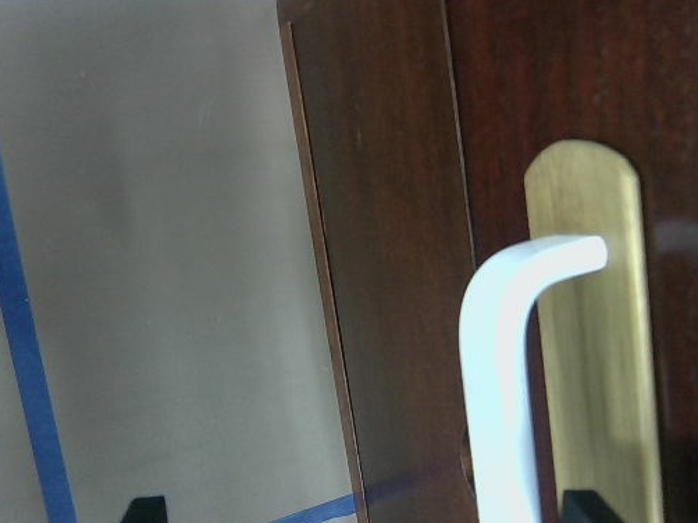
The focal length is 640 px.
<question>If something struck the brass-coloured metal plate seen at <598, 401> on its right as seen in the photo, would the brass-coloured metal plate seen at <598, 401> move toward the middle or the edge of the frame?</question>
<answer>The middle</answer>
<question>If you faced the camera, which of your ears, left or right, would be nearer to the brass-coloured metal plate seen at <598, 401>?</question>
<answer>Left</answer>
